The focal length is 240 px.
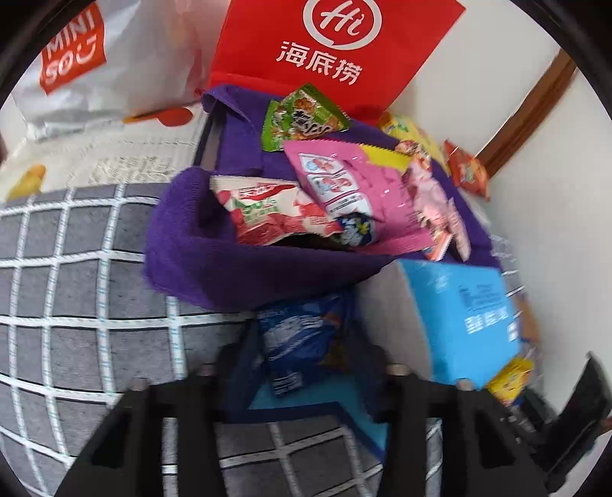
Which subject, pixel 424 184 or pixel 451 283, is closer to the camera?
pixel 451 283

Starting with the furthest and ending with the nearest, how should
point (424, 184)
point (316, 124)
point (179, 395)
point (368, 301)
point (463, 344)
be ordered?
point (424, 184), point (316, 124), point (368, 301), point (463, 344), point (179, 395)

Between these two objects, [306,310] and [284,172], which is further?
[284,172]

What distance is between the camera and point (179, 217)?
96 mm

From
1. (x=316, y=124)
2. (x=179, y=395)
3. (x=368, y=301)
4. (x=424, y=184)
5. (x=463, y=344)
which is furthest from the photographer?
(x=424, y=184)

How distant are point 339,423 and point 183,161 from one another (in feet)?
0.716

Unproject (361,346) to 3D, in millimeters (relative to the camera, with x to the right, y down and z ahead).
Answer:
(26, 35, 96)

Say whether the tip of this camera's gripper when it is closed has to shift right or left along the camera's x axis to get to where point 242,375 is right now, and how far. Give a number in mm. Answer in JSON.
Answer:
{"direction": "left", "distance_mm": 23}

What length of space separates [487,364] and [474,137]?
627mm

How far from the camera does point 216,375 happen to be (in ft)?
0.249

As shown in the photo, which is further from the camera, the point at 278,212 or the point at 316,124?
the point at 316,124

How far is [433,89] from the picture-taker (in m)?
0.319

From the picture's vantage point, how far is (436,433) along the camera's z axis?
12.6 centimetres

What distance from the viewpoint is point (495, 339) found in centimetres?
11.6

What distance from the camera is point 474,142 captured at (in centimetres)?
44.8

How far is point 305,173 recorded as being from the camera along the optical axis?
0.140 m

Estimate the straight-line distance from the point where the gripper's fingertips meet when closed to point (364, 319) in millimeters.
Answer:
37

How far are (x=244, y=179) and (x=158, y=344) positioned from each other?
0.373ft

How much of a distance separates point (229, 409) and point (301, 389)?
0.201 feet

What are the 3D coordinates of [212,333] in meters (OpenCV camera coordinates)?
(-0.047, 0.035, 0.113)

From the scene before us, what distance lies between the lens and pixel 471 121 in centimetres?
38.5

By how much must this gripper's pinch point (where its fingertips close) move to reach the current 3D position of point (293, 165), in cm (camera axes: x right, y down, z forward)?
(-0.5, -9.9, 1.2)

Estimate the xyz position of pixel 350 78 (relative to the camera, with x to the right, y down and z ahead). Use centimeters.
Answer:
(5.6, -21.7, 20.4)

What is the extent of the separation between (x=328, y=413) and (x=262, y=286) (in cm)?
8.1

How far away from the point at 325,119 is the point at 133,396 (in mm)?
225

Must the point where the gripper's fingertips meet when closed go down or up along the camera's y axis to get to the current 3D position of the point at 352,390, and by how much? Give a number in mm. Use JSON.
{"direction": "down", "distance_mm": 41}

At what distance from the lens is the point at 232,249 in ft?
0.323
